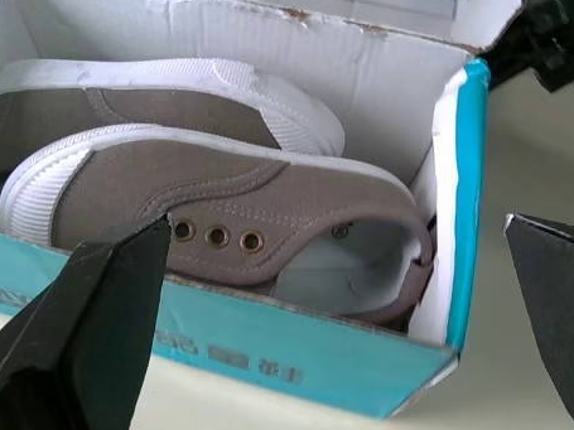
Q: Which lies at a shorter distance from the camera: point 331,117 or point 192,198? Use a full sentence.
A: When point 331,117 and point 192,198 are compared by distance to the camera, the closer is point 192,198.
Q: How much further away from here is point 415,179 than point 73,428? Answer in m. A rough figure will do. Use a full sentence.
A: The front-to-back separation from point 73,428 back to point 415,179 is 0.17 m.
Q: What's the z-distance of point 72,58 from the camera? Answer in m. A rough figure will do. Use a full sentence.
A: The depth of point 72,58 is 0.25 m.
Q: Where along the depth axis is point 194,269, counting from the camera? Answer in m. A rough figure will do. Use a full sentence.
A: The depth of point 194,269 is 0.17 m.
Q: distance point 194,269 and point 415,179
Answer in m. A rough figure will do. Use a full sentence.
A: The 3D distance between point 194,269 and point 415,179 comes to 0.12 m.
